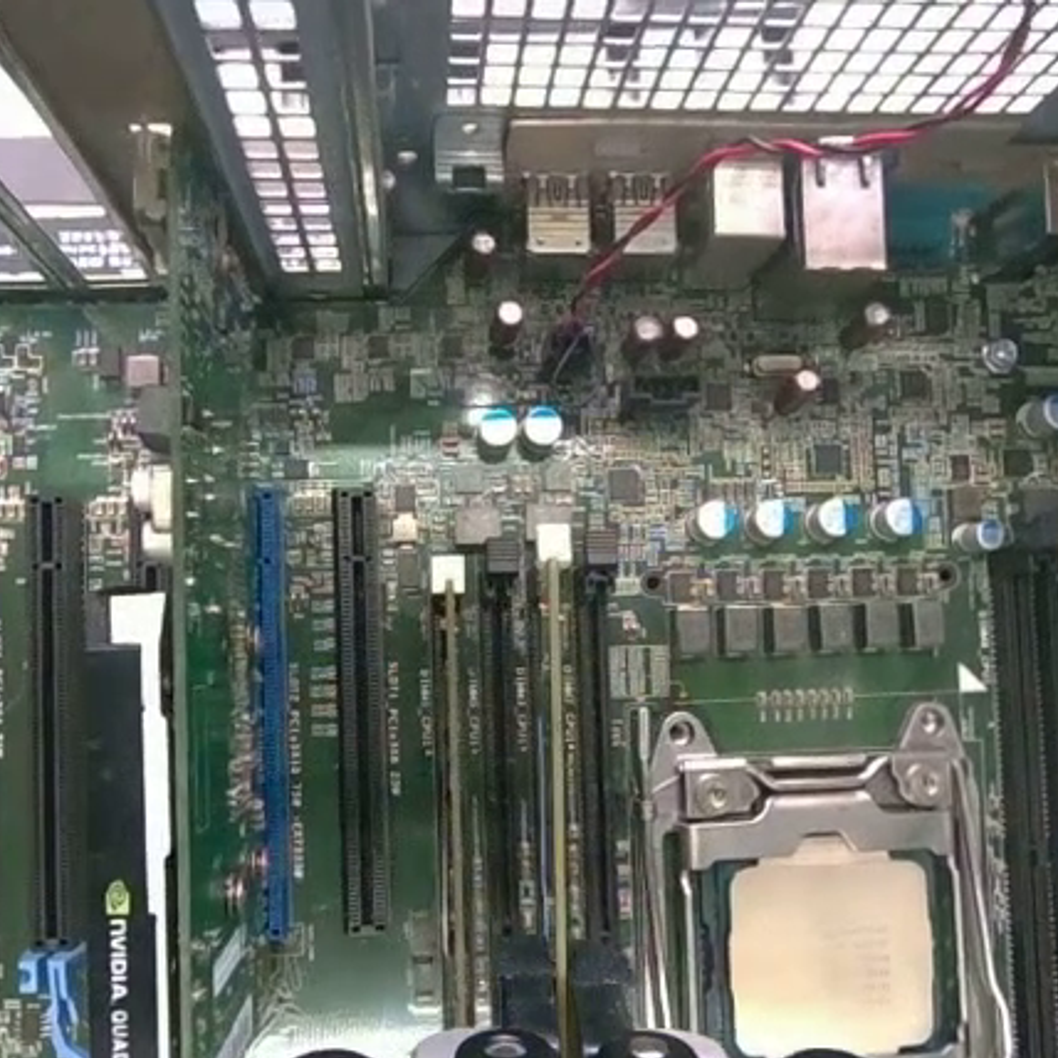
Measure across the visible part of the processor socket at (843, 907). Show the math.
Physical size: about 7.5 cm
Endpoints: (642, 916), (988, 902)
Size in pixels = sqrt((988 - 642)^2 + (916 - 902)^2) = 346 px
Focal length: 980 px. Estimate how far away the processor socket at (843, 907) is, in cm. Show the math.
Depth = focal length * physical size / size in pixels = 980 * 7.5 / 346 = 21.2 cm
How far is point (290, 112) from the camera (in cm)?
13.9
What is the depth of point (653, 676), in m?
0.209
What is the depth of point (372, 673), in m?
0.204
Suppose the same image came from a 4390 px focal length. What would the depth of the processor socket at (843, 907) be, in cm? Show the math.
Depth = focal length * physical size / size in pixels = 4390 * 7.5 / 346 = 95.2 cm
